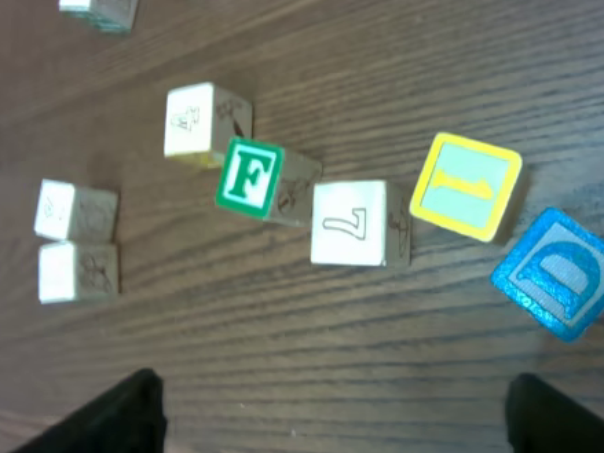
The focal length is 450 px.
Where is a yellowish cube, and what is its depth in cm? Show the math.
Pixel: (471, 171)
Edges: (449, 229), (482, 142)
Size in the image = √((482 - 449)² + (229 - 142)²) = 93 px
Physical size ≈ 3.0 cm
Depth = focal length · physical size / size in the image = 450 · 3.0 / 93 = 14.5 cm
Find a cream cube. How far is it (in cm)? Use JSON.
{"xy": [361, 230], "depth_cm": 16.0}
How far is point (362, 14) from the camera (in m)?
0.202
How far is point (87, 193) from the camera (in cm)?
25.0
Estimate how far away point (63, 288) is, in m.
0.238
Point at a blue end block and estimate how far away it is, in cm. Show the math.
Pixel: (563, 274)
Edges: (531, 312), (595, 236)
Size in the image = √((595 - 531)² + (312 - 236)²) = 99 px
Physical size ≈ 2.8 cm
Depth = focal length · physical size / size in the image = 450 · 2.8 / 99 = 12.7 cm
